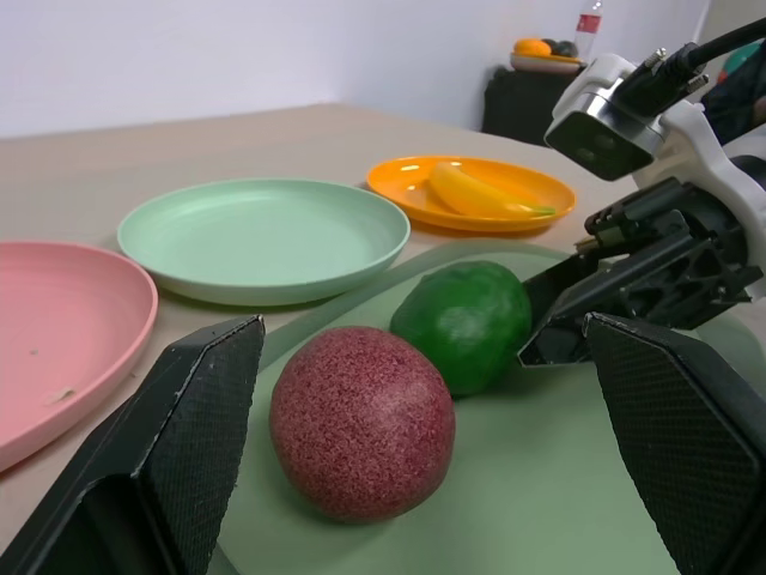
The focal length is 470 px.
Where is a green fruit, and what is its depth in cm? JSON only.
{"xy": [467, 316], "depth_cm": 20.2}
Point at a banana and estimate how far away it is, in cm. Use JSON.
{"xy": [467, 194], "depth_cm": 40.9}
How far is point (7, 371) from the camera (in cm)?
21.1
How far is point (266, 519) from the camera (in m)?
0.153
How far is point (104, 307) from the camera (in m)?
0.251
